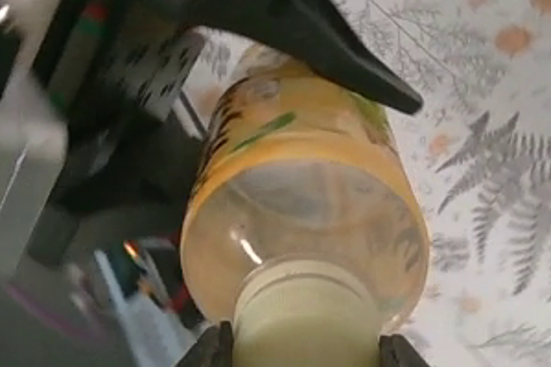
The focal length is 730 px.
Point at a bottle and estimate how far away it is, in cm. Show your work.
Location: (301, 235)
Edge pixels: (191, 200), (415, 304)
Apparent size = sqrt((415 - 191)**2 + (304 - 200)**2) = 247 px
Actual size ~ 6.4 cm
Distance = focal length * actual size / apparent size = 730 * 6.4 / 247 = 18.9 cm
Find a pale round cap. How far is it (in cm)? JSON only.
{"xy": [304, 314], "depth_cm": 13.7}
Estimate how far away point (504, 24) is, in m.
0.468
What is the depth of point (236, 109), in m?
0.213
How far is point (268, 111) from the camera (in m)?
0.198
